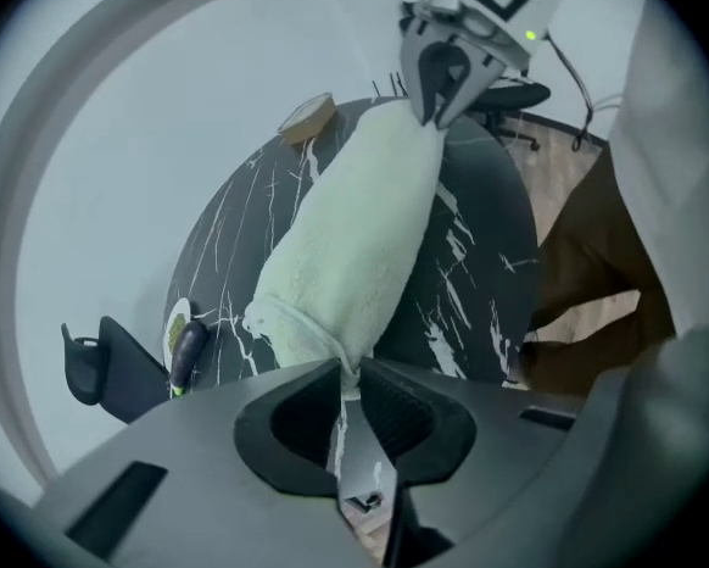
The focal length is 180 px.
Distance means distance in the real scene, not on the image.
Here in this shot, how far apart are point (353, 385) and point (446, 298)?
0.09 metres

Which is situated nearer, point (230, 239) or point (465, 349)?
point (465, 349)

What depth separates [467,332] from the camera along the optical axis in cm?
11.9

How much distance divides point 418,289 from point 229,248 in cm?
32.9

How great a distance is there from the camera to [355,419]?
0.13 meters

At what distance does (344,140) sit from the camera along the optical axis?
0.27 metres

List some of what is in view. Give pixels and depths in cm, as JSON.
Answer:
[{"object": "cloth", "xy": [355, 230], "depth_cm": 13.3}]

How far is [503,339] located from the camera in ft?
0.35

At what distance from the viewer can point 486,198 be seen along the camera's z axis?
142 millimetres

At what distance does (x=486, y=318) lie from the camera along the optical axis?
11.6 centimetres

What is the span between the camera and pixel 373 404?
9.8cm

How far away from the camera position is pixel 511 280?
0.380 ft

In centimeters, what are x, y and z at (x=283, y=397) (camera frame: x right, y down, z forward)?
(-2.8, 4.6, 6.4)

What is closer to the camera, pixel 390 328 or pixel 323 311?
pixel 323 311

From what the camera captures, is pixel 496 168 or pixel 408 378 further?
pixel 496 168

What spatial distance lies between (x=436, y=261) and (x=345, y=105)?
0.48 meters

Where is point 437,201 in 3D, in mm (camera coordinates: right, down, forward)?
(82, -79, 161)

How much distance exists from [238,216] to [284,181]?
0.13 metres
